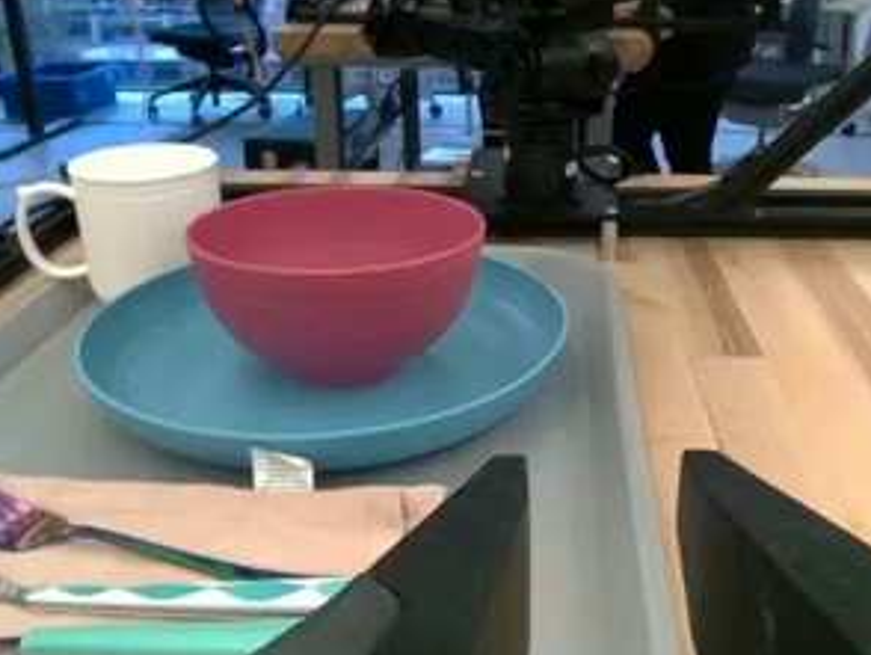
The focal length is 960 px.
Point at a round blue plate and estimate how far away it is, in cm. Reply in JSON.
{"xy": [457, 366], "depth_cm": 51.6}
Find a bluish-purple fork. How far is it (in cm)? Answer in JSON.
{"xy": [16, 508], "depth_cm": 38.0}
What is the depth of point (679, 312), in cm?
60.4
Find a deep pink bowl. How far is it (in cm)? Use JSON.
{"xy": [336, 274], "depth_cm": 41.8}
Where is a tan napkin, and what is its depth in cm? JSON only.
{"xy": [359, 508], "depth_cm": 38.7}
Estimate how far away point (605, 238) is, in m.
0.713
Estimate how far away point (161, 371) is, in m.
0.506
